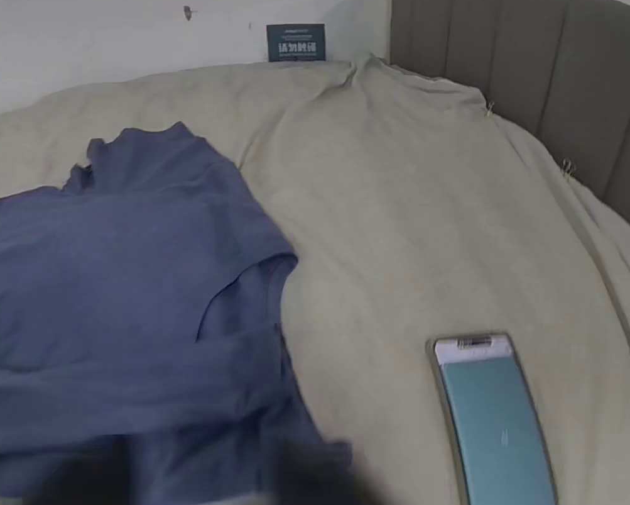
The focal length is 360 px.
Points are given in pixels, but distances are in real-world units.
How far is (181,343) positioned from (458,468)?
0.676ft

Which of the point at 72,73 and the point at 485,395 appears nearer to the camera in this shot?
the point at 485,395

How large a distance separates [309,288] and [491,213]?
0.782 ft

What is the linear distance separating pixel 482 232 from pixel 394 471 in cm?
25.6

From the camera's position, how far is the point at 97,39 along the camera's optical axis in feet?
2.58

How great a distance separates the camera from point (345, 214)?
35.9cm

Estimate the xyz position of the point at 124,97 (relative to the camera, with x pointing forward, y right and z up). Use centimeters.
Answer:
(67.5, -40.2, 36.2)

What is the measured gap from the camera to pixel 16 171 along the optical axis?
1.346 feet

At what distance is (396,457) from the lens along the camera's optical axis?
19.5 cm

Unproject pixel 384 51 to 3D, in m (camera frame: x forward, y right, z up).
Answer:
(1.055, 0.263, 0.636)

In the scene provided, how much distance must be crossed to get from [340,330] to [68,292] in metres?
0.23

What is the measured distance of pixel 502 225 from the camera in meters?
0.37

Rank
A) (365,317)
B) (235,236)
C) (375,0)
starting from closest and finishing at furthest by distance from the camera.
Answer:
(365,317), (235,236), (375,0)

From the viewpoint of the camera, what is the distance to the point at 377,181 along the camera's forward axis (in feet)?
1.34

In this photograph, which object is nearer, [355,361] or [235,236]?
[355,361]

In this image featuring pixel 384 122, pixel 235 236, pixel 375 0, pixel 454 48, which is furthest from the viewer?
pixel 375 0

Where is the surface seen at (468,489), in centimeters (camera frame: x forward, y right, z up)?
(17.8, 10.4, -13.5)

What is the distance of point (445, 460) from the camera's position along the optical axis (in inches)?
7.72

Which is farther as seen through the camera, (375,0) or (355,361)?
(375,0)

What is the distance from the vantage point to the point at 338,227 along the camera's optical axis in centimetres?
34.3

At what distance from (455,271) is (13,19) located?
123.9 cm

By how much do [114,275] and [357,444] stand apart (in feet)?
0.78

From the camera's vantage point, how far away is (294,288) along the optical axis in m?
0.28
